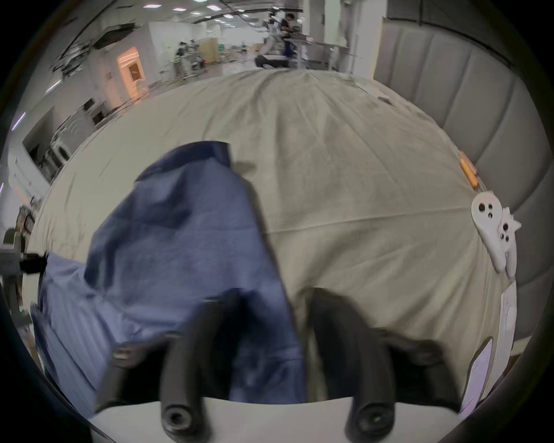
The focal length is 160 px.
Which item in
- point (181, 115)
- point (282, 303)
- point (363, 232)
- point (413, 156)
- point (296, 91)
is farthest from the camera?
point (296, 91)

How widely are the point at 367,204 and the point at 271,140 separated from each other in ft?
0.45

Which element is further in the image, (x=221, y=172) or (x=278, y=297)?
(x=221, y=172)

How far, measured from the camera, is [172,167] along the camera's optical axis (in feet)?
0.48

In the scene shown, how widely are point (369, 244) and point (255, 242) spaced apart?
93 millimetres

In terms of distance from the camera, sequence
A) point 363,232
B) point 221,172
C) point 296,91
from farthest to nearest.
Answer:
1. point 296,91
2. point 221,172
3. point 363,232

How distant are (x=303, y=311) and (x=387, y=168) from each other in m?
0.19

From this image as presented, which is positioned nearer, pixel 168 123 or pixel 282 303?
pixel 282 303

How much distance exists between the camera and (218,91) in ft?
1.09

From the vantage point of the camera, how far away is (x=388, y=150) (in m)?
0.19

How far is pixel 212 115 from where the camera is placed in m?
0.24

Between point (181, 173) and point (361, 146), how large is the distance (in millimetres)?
222

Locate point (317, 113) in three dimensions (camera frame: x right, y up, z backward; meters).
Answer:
(0.069, 0.183, -0.233)

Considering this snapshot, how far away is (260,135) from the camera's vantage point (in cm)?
19.8

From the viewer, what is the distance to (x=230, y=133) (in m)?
0.20

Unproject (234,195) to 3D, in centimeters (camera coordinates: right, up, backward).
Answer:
(-3.7, 2.2, -13.8)

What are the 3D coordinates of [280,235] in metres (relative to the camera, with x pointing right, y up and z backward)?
(0.003, -0.011, -0.129)

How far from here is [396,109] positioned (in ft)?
0.95

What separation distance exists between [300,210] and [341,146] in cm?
11.5

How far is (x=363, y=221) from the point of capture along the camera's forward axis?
13.3 centimetres

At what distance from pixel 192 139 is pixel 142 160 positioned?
0.10 metres

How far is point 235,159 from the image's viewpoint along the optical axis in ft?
0.57
